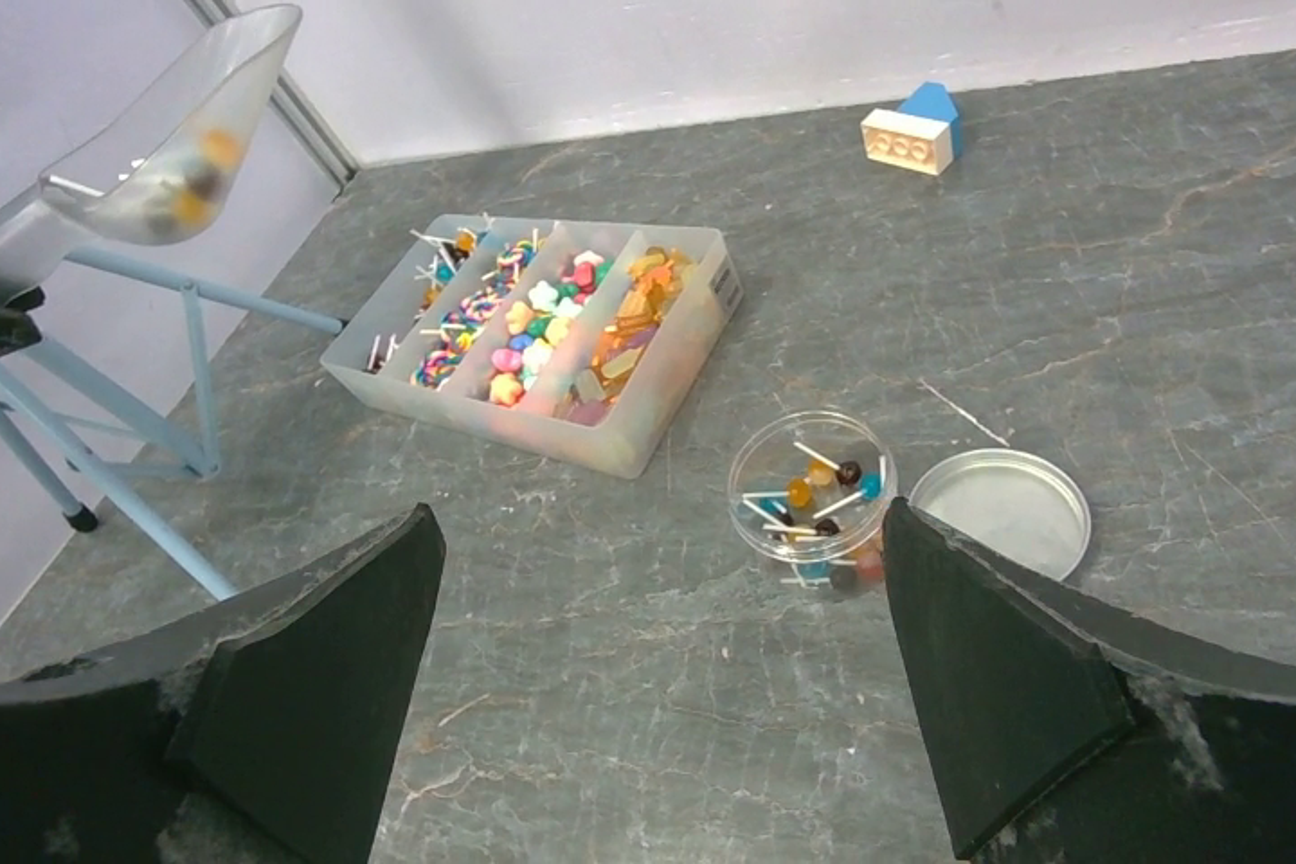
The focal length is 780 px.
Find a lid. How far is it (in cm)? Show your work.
Pixel: (998, 494)
Opposite edges: (942, 462), (1088, 544)
Size in pixels = sqrt((1088 - 942)**2 + (544 - 462)**2) = 167 px
Actual size ~ 7.9 cm
Depth = focal length * actual size / size in pixels = 780 * 7.9 / 167 = 36.9 cm
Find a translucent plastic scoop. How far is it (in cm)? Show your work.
Pixel: (139, 188)
Opposite edges: (96, 135), (184, 238)
Size in pixels = sqrt((184 - 96)**2 + (238 - 135)**2) = 135 px
Actual size ~ 4.9 cm
Depth = focal length * actual size / size in pixels = 780 * 4.9 / 135 = 28.3 cm
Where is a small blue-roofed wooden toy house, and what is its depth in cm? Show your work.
Pixel: (911, 135)
Opposite edges: (873, 159), (958, 115)
Size in pixels = sqrt((958 - 873)**2 + (159 - 115)**2) = 96 px
Actual size ~ 6.6 cm
Depth = focal length * actual size / size in pixels = 780 * 6.6 / 96 = 53.6 cm
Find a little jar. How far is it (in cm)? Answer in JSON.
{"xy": [812, 472], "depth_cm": 43.3}
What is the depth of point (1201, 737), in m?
0.06
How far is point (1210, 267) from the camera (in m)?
0.43
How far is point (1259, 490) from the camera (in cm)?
35.5
